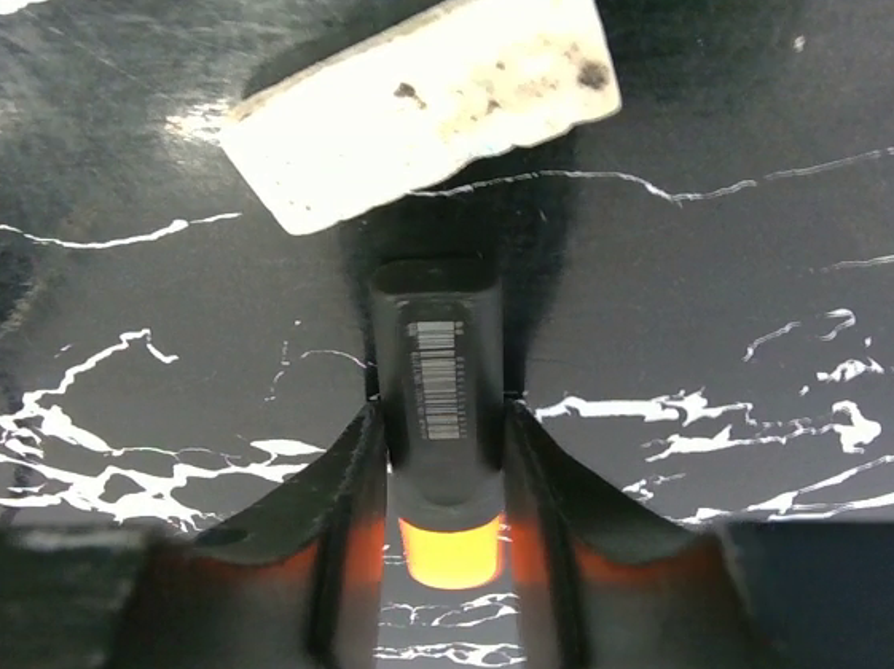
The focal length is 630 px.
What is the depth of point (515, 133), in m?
0.09
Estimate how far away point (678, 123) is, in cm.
9.9
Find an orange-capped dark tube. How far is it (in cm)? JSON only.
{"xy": [442, 558], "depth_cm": 15.2}
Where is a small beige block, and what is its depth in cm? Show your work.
Position in the image: (502, 67)
Edges: (245, 177), (599, 25)
Size in the image = √((599 - 245)² + (177 - 25)²) = 385 px
Actual size ≈ 5.4 cm
Distance = focal length × actual size / size in the image = 630 × 5.4 / 385 = 8.8 cm
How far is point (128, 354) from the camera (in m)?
0.14
